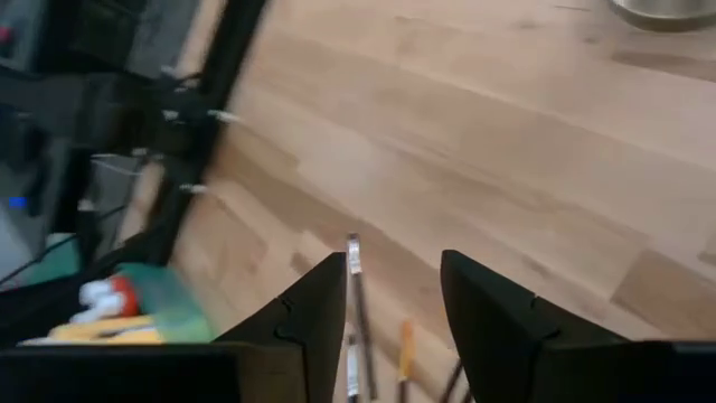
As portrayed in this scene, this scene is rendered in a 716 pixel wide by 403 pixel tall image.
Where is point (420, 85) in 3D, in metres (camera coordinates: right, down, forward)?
(0.047, -0.099, 0.310)

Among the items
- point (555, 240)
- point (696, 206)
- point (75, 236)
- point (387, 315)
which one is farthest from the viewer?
point (75, 236)

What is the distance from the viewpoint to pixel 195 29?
1.840 ft

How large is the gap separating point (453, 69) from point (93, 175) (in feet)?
2.671

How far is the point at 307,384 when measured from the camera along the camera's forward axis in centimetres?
6.1

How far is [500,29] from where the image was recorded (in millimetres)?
272

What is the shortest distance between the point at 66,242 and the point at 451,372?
846mm

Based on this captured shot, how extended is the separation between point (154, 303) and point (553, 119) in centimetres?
46.4

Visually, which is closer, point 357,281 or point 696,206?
point 696,206

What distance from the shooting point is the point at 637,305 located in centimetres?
20.5

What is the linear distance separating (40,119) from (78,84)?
0.055 meters

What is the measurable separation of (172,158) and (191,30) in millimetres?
230

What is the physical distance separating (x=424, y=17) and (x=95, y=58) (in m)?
0.768

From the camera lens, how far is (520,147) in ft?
0.834

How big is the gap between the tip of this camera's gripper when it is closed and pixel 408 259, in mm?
192

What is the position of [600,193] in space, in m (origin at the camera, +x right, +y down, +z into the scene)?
(0.145, -0.005, 0.222)

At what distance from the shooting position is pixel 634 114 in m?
0.216

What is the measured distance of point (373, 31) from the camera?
34.9 cm

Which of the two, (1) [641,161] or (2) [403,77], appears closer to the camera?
(1) [641,161]

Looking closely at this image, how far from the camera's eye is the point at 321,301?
2.82 inches

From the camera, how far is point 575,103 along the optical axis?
0.774ft

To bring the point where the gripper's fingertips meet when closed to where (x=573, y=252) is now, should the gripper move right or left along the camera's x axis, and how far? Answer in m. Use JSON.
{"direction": "right", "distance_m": 0.121}

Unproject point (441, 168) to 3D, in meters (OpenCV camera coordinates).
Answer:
(0.061, -0.026, 0.289)

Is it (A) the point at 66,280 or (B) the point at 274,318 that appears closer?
(B) the point at 274,318

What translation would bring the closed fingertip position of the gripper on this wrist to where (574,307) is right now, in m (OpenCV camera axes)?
(0.119, 0.047, 0.114)

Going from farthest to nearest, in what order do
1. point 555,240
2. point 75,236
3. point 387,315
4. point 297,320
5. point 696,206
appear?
point 75,236, point 387,315, point 555,240, point 696,206, point 297,320

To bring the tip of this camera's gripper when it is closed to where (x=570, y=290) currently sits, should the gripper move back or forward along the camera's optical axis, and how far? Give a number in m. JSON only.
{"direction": "forward", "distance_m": 0.117}
